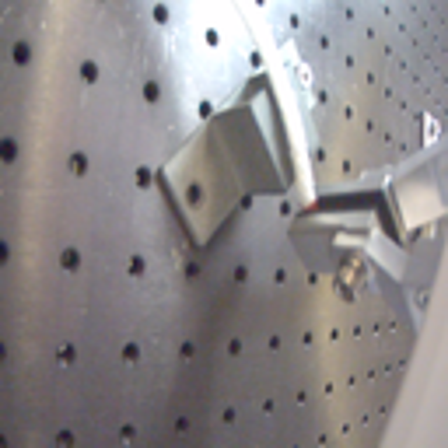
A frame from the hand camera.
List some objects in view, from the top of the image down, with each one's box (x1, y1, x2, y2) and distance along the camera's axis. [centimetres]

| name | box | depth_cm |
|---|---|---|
| grey metal bracket | [161, 46, 318, 245] | 14.5 |
| grey metal bracket | [420, 112, 441, 147] | 28.1 |

